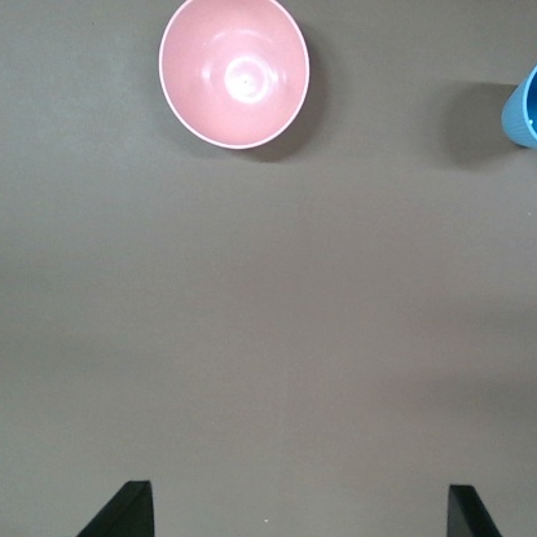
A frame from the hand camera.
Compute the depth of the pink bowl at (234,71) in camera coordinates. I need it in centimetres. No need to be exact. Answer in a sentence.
The depth is 48 cm.

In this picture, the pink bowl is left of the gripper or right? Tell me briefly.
Hmm, left.

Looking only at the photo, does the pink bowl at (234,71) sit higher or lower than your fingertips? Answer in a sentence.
In the photo, the pink bowl at (234,71) appears higher than the fingertips.

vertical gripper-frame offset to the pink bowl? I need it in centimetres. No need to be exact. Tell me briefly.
Estimate: 25 cm up.

